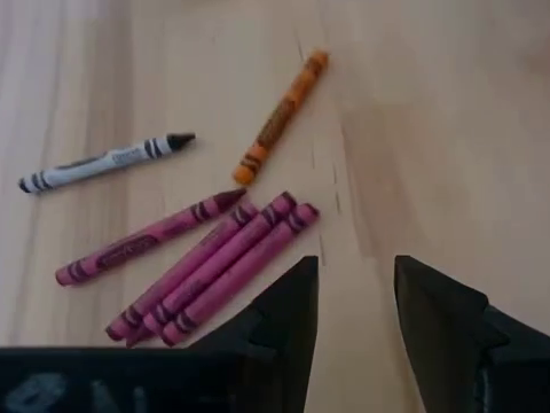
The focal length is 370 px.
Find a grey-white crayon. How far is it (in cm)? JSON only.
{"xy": [105, 164], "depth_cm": 18.7}
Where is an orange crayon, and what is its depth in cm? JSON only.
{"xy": [280, 115], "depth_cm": 18.4}
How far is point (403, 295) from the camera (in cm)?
10.1
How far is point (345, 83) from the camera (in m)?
0.192
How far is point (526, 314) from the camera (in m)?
0.140
